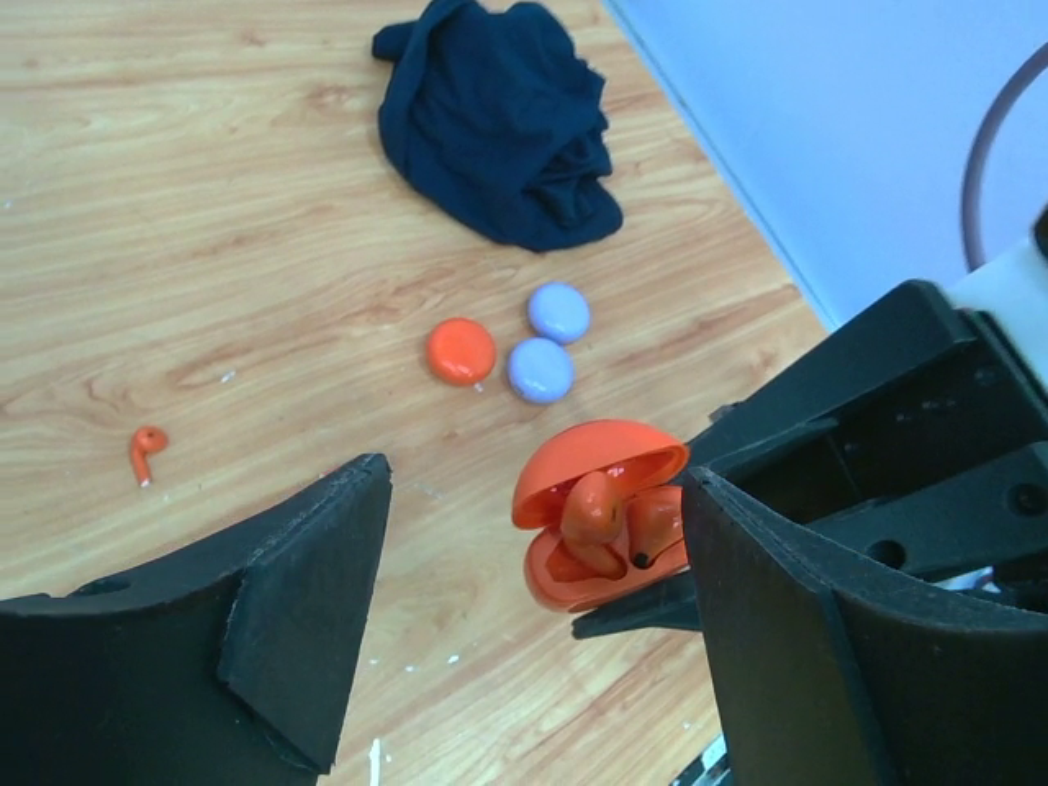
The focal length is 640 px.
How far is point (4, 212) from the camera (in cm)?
37.4
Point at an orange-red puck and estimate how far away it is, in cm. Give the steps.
Pixel: (460, 347)
Edge pixels: (428, 352), (495, 352)
Size in pixels = 495 - 428 = 67 px
Real size ≈ 4.7 cm
Depth = focal length × real size / size in pixels = 640 × 4.7 / 67 = 44.9 cm
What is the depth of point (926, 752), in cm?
5.9
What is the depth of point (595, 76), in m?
0.506
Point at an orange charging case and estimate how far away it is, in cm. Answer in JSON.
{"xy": [642, 457], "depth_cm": 15.4}
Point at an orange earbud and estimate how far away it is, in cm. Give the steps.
Pixel: (151, 441)
Edge pixels: (135, 474), (156, 428)
Size in pixels = √((156 - 135)² + (474 - 428)²) = 51 px
Real size ≈ 2.7 cm
Depth = focal length × real size / size in pixels = 640 × 2.7 / 51 = 33.9 cm
